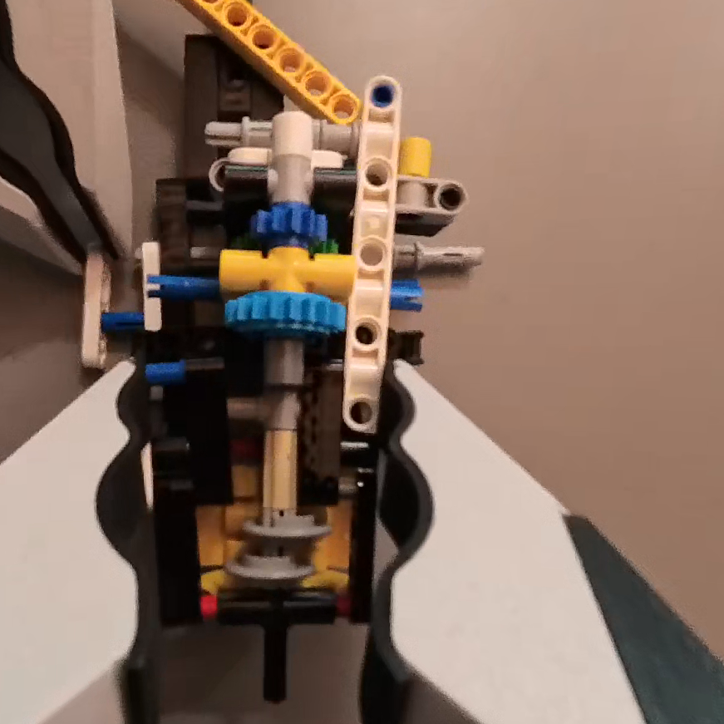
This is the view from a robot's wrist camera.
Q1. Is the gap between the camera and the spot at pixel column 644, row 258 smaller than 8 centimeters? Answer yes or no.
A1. No

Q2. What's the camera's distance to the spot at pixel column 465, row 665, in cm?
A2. 7.0 centimeters

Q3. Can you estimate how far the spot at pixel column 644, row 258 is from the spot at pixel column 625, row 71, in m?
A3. 0.050 meters

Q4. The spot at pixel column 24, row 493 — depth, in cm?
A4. 8.7 centimeters

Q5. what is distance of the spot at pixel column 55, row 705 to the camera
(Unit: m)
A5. 0.059 meters

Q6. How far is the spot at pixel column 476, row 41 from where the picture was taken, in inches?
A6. 7.6 inches

